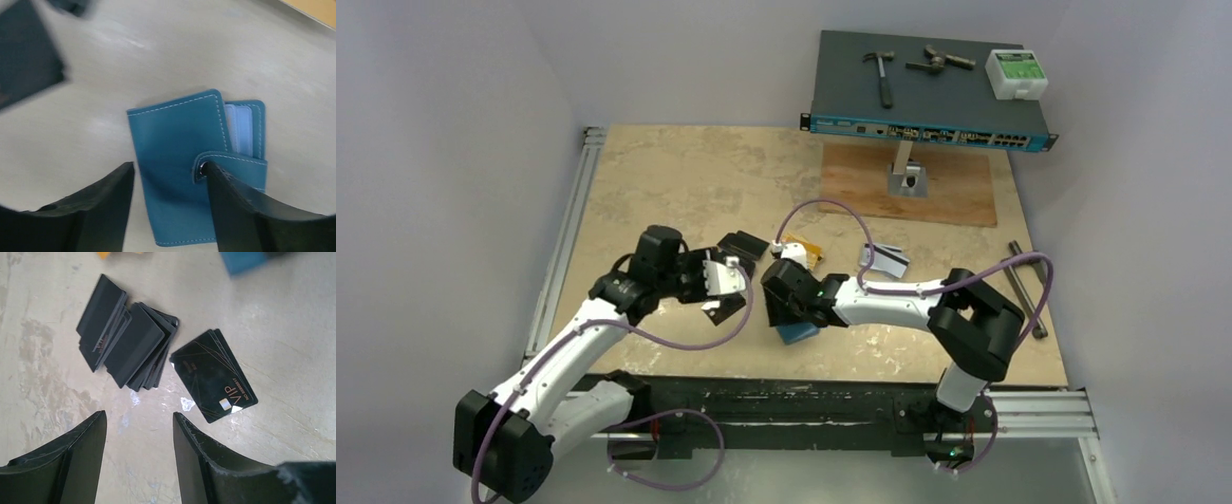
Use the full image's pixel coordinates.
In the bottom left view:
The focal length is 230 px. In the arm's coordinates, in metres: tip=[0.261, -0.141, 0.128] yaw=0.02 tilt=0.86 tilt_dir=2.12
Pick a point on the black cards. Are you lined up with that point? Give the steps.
Black cards: at (129, 346)
Where the gripper would land if lowered vertically: (195, 391)
Gap right in the image ≈ -0.072 m
Gap up in the image ≈ 0.048 m
Image right, in the arm's axes = (cos(yaw), sin(yaw)) = (cos(0.02), sin(0.02)) = (1.000, 0.020)
Image up, in the arm's axes = (-sin(yaw), cos(yaw)) = (-0.020, 1.000)
Move = gap right × image right + gap up × image up = -0.072 × (1.000, 0.020) + 0.048 × (-0.020, 1.000) = (-0.073, 0.047) m
Goal = tip + move = (0.261, -0.141) + (-0.073, 0.047) = (0.188, -0.094) m
Length of the move = √((-0.073)² + 0.047²) = 0.087 m
Lined up (within 0.02 m)? 0.087 ≥ 0.02, so no
